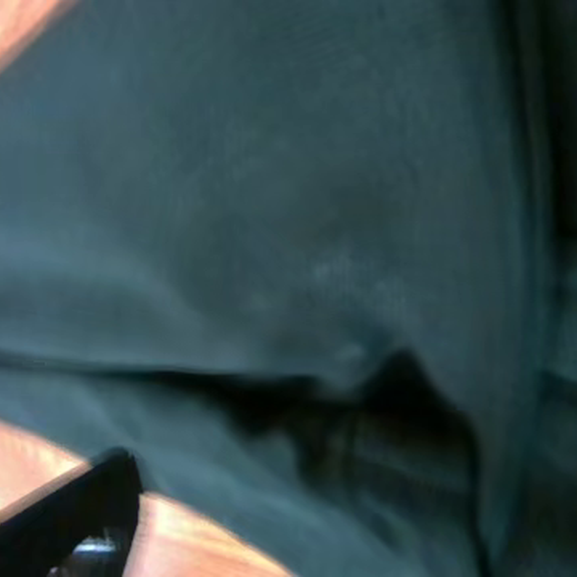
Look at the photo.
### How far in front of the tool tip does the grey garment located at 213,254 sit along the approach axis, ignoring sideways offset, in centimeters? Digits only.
4.1

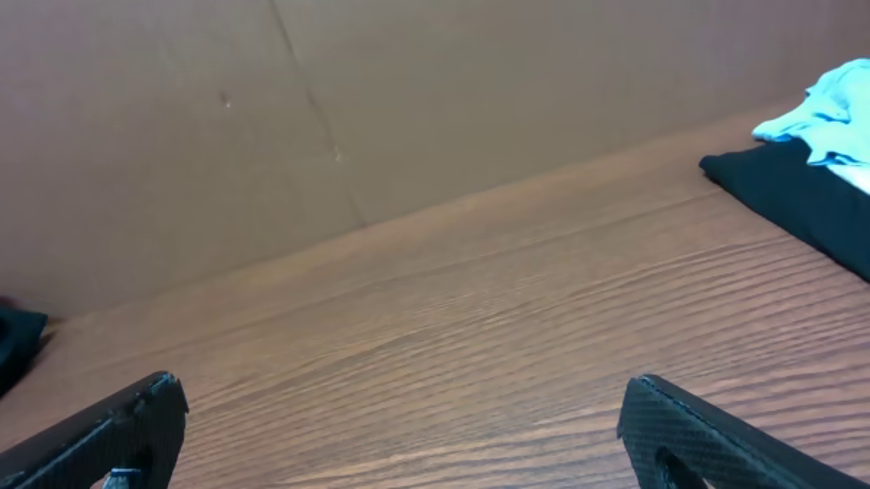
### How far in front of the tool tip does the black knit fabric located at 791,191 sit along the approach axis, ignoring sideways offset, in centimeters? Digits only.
29.9

